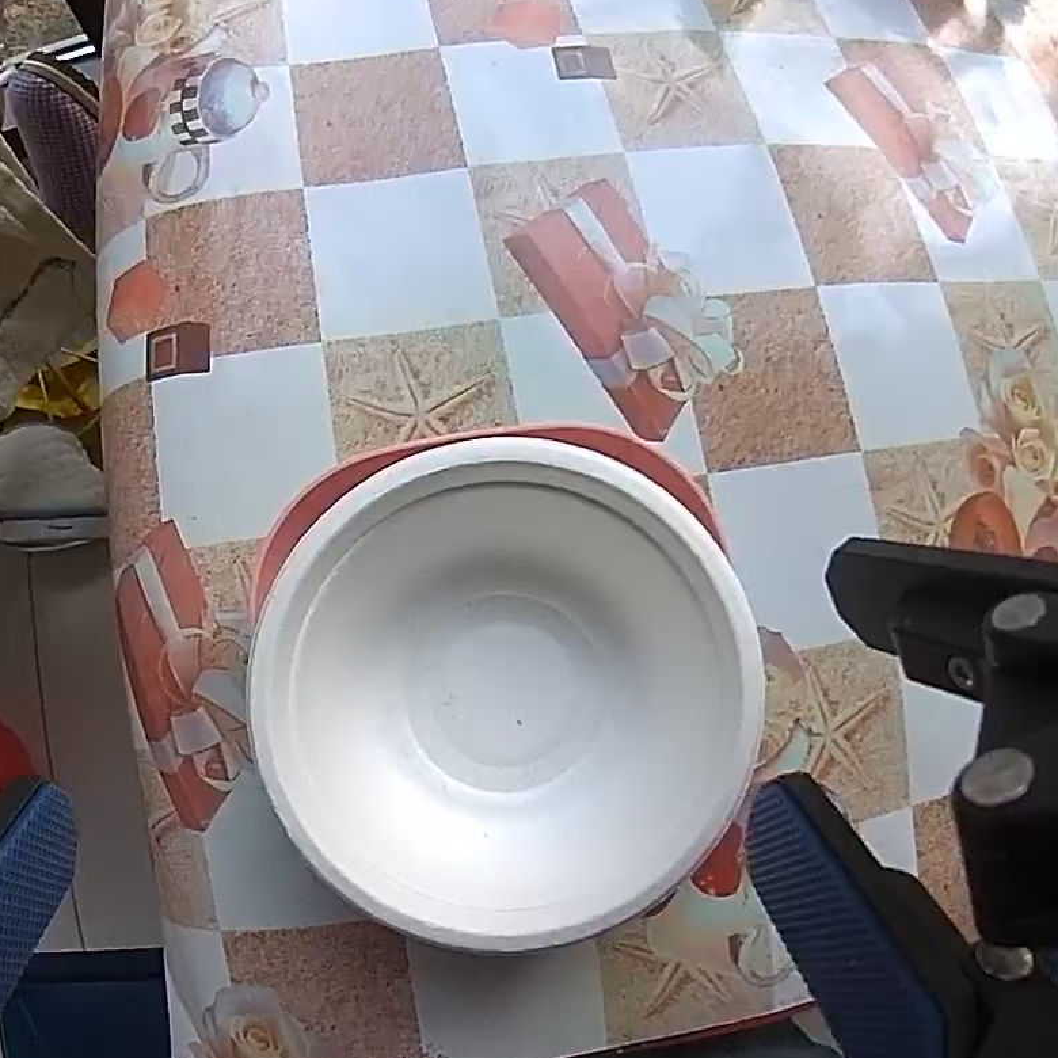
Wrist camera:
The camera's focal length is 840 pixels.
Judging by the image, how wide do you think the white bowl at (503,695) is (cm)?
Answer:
12 centimeters
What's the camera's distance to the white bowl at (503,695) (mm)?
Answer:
232 millimeters
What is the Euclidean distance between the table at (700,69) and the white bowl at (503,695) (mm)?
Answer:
254 millimeters
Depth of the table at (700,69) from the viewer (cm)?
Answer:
28 centimeters
